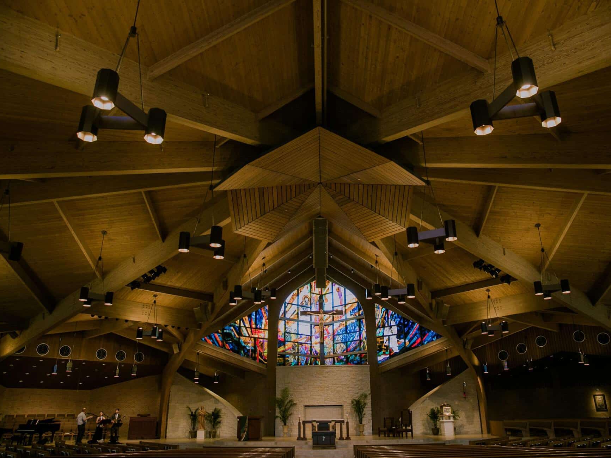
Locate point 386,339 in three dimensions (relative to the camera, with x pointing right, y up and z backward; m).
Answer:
(3.98, -5.42, -21.39)

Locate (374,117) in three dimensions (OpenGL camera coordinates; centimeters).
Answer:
(123, 198, -774)

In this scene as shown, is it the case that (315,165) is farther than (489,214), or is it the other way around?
(489,214)

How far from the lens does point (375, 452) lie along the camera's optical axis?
22.6 ft

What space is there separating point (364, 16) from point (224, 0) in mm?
2024

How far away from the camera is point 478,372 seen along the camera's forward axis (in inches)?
711

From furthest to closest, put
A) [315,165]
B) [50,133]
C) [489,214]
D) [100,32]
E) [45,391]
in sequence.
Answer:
[45,391] > [489,214] > [315,165] > [50,133] > [100,32]

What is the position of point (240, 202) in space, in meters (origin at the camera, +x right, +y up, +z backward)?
(-1.39, 0.57, -9.50)

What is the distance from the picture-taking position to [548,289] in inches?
391

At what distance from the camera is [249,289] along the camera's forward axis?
18.1 metres

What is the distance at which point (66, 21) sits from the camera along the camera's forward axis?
5107 mm

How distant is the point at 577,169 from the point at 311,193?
5.16 meters

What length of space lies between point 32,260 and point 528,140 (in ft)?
36.5

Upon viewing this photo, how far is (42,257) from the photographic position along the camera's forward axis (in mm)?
10755

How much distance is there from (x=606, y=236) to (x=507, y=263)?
7.26ft

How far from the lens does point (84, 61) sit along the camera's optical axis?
5.26 meters

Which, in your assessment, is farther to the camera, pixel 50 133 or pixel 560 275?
pixel 560 275

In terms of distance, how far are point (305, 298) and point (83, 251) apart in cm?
1364

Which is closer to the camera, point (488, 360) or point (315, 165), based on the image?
point (315, 165)

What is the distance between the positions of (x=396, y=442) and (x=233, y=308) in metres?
8.38

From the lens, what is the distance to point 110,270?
1195cm

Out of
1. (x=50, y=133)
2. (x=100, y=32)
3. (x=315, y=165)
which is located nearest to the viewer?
(x=100, y=32)

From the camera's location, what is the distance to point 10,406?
1765 centimetres
